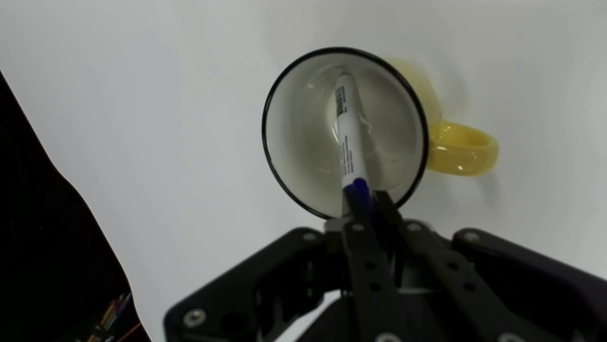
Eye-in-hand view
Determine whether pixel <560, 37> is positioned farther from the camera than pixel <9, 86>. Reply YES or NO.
NO
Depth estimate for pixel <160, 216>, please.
427 mm from the camera.
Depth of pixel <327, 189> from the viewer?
Roughly 224 mm from the viewpoint.
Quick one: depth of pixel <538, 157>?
It's roughly 224 mm from the lens.
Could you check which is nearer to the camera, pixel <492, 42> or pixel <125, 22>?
pixel <492, 42>
